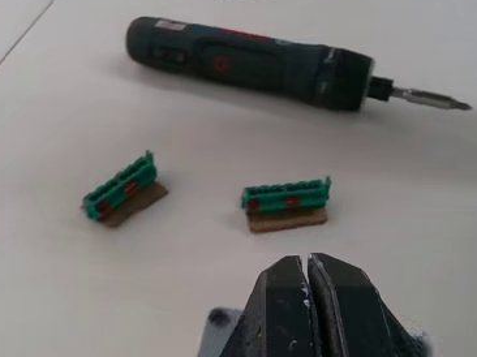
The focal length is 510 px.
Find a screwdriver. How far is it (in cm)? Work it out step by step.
Location: (323, 76)
Endpoints: (127, 37), (470, 105)
Size in pixels = √((470 - 127)² + (105 - 37)²) = 350 px
Real size ≈ 22.5 cm
Depth = focal length × real size / size in pixels = 510 × 22.5 / 350 = 32.8 cm
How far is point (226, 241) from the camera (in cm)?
25.1
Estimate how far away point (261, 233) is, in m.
0.26
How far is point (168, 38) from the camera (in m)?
0.32
